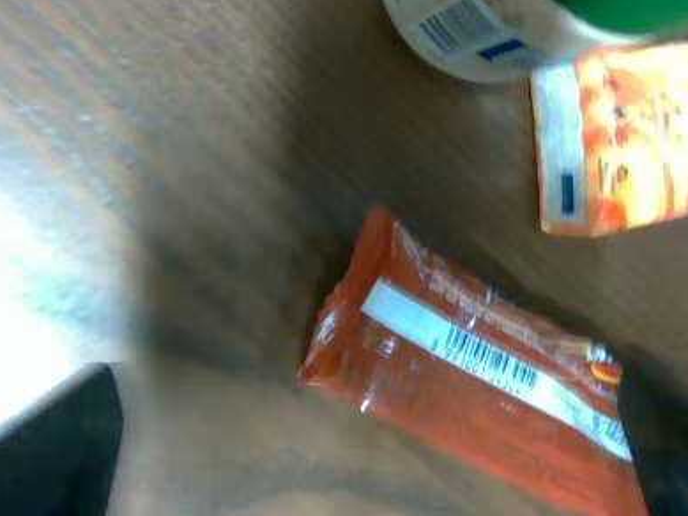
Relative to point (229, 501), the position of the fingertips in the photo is higher.
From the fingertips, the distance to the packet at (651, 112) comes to 12 cm.
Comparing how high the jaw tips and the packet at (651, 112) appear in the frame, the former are lower.
